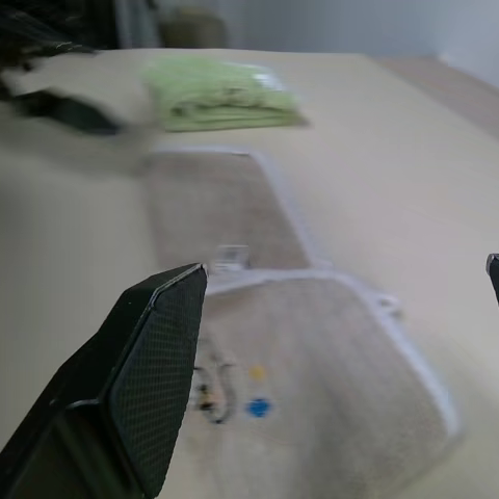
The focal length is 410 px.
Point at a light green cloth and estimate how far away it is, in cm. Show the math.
Location: (203, 93)
Edge pixels: (154, 94), (283, 88)
Span in pixels = sqrt((283 - 154)^2 + (94 - 88)^2) = 129 px
True span ≈ 14.4 cm
Depth = focal length * true span / span in pixels = 410 * 14.4 / 129 = 45.8 cm
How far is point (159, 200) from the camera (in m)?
0.33
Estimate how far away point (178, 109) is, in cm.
41.3
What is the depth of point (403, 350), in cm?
22.1
